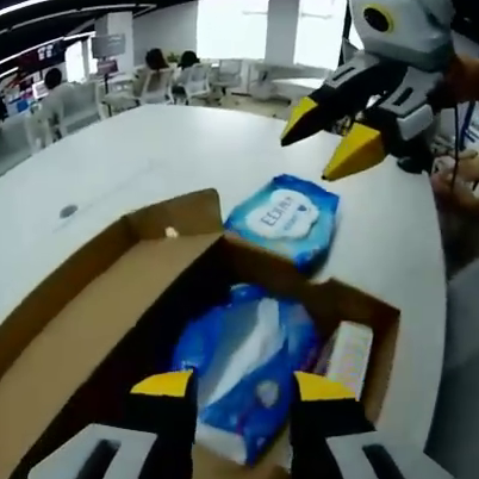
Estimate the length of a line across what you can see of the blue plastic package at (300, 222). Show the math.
Physical span ≈ 11.9 cm
Endpoints: (251, 196), (330, 238)
Span in pixels = √((330 - 251)² + (238 - 196)²) = 89 px
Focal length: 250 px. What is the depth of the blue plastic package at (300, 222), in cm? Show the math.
Distance from the camera = focal length × physical span / span in pixels = 250 × 11.9 / 89 = 33.4 cm
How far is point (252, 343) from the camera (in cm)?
18.2
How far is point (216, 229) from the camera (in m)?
0.21
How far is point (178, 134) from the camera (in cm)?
62.5
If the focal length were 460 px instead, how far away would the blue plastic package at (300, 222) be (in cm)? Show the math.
Distance from the camera = focal length × physical span / span in pixels = 460 × 11.9 / 89 = 61.5 cm
